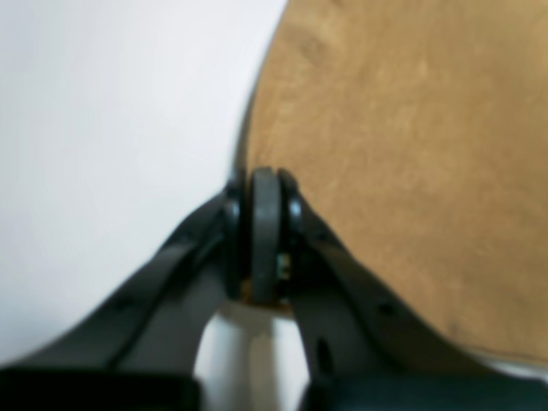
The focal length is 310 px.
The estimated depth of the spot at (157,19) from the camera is 11 cm.
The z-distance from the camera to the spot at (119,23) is 11 cm.
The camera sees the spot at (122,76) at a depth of 11 cm.
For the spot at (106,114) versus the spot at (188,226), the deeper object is the spot at (106,114).
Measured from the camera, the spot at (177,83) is 11 cm away.
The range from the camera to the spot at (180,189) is 11 cm.
